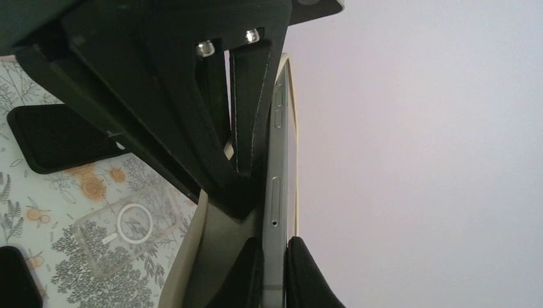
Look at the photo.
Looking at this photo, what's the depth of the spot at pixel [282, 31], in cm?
9.3
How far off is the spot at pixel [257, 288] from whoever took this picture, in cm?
7.0
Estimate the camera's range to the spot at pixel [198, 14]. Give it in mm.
61
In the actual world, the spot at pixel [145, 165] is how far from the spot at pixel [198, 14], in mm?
405
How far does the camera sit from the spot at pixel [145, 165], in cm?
42.2
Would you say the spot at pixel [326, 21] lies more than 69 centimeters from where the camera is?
no
